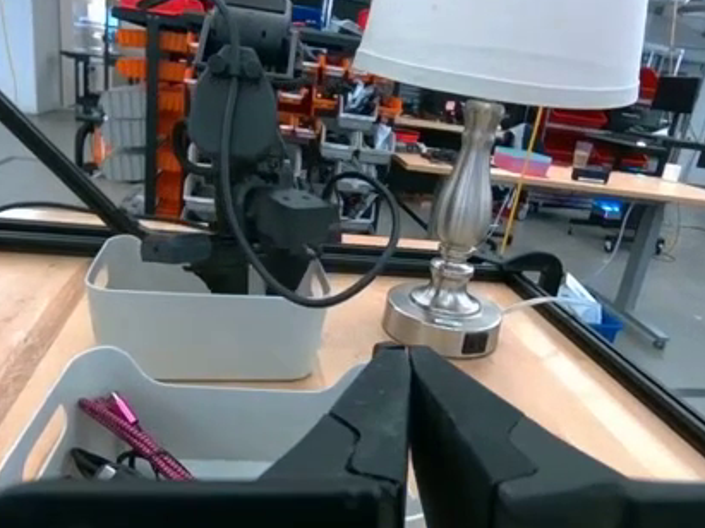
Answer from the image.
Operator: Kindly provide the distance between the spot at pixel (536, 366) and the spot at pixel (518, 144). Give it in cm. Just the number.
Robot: 269.7
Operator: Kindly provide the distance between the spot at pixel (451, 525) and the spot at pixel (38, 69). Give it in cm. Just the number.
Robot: 534.1
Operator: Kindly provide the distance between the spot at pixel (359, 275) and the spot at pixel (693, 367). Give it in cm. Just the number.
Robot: 238.7
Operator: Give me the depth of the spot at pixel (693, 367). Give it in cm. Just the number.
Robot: 251.0
